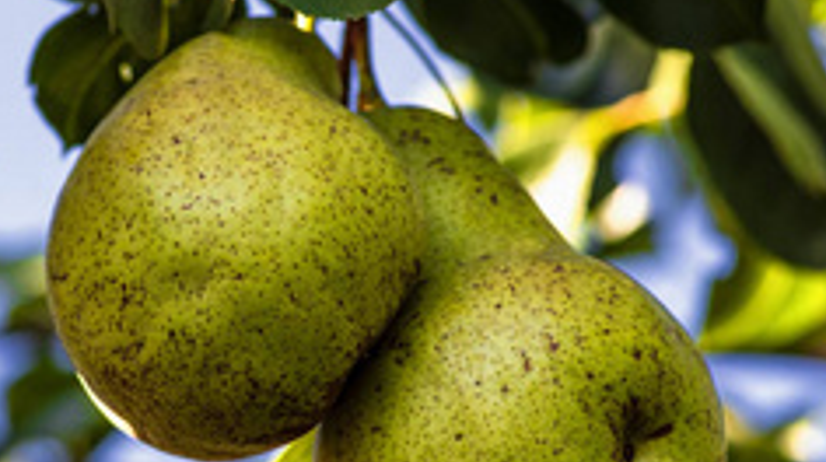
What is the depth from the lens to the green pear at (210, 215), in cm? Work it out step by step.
Opposite edges: (237, 25), (237, 460)
Actual span across the line of sight ~ 7.1 cm
Apparent span = 460 - 25 = 435 px
Focal length ~ 6390 px
Distance = focal length * actual span / apparent span = 6390 * 7.1 / 435 = 104.3 cm
